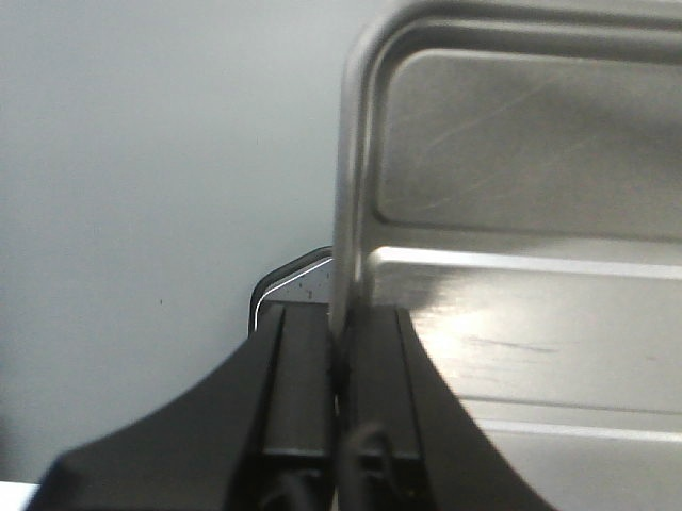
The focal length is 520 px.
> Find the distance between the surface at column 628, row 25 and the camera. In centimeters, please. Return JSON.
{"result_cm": 12.1}
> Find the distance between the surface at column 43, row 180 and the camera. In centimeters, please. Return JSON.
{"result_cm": 105.4}
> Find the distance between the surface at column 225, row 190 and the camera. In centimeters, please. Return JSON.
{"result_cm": 91.8}
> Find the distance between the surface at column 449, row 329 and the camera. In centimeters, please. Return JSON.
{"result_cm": 15.2}
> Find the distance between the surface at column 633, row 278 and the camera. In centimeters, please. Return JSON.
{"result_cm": 14.6}
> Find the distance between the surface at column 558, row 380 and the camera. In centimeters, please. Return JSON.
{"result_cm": 15.2}
